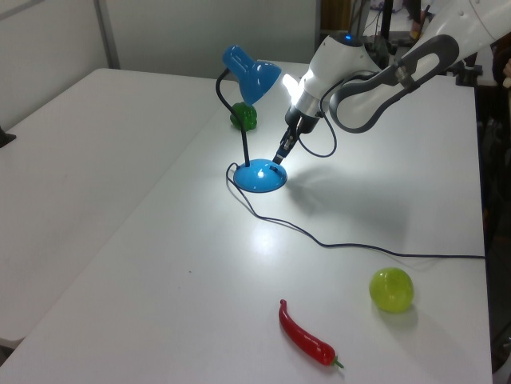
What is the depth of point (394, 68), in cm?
89.0
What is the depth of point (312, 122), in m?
1.10
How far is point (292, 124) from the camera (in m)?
1.11
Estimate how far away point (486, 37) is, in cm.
85.6
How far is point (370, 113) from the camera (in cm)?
93.4
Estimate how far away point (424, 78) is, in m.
0.89
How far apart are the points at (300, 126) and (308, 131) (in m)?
0.03
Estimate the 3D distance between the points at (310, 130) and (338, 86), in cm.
12.9
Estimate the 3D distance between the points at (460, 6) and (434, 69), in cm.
11.2
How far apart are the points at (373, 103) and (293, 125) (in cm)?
23.1
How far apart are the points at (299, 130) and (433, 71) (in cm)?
33.2
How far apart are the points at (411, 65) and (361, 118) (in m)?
0.13
